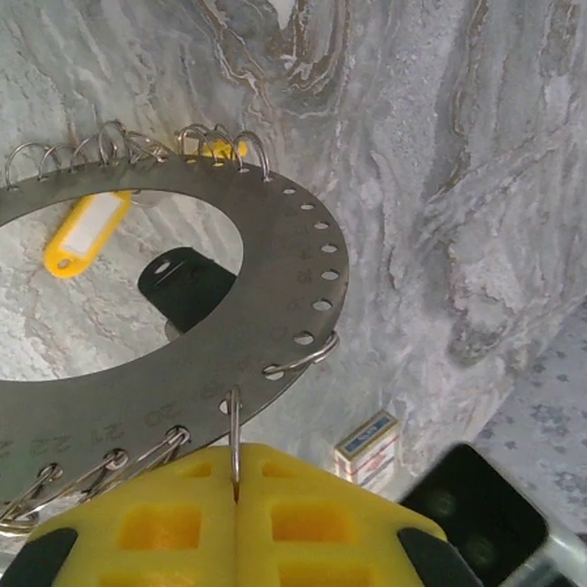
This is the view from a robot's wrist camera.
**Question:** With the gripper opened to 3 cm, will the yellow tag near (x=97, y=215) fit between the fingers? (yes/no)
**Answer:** yes

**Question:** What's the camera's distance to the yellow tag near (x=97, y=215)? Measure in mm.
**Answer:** The depth is 204 mm.

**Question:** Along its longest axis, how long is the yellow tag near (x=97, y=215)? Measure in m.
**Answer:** Somewhere around 0.043 m.

